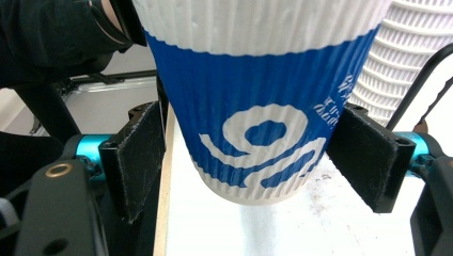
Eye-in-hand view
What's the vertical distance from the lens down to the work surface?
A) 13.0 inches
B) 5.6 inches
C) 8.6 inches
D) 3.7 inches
C
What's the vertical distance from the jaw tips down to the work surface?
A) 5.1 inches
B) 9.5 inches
A
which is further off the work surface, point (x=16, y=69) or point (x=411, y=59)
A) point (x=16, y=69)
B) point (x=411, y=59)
B
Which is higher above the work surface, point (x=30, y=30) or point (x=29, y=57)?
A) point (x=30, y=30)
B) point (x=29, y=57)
A
